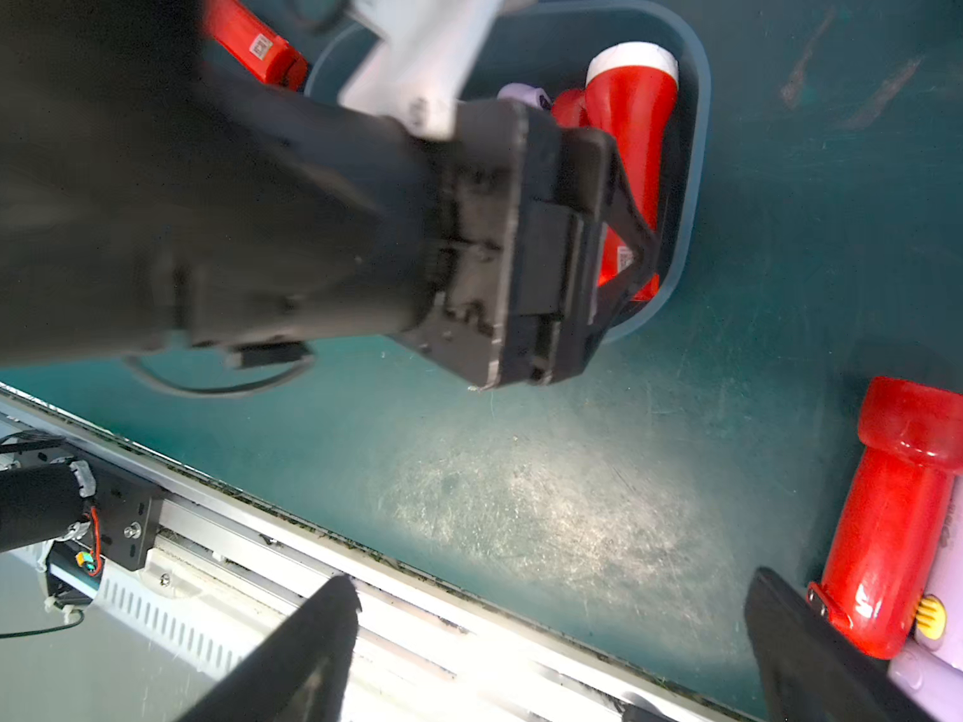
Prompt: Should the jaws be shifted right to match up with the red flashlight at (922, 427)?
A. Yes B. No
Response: A.

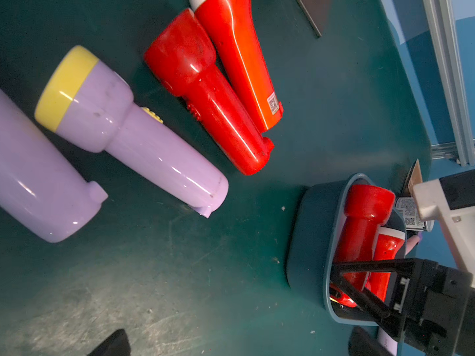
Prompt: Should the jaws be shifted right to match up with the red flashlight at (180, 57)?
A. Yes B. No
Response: B.

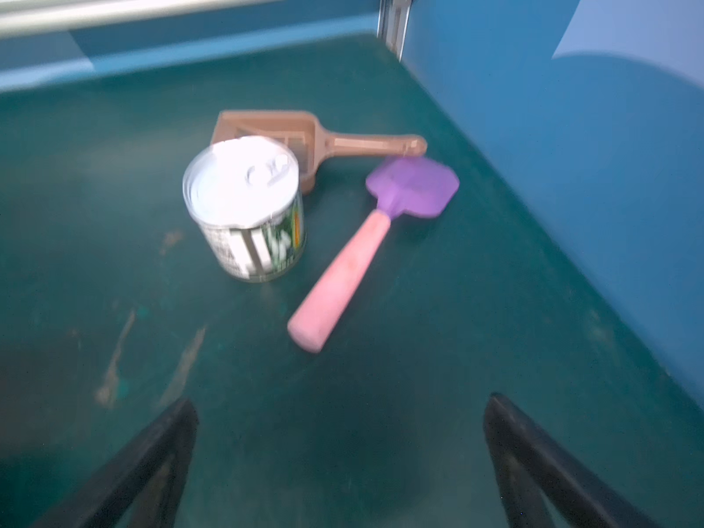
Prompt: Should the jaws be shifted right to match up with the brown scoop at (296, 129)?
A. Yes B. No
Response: B.

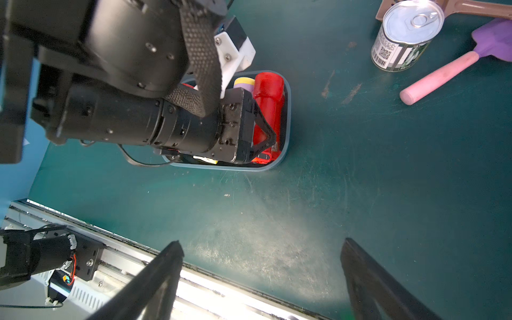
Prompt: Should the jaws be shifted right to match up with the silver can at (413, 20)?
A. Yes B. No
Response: A.

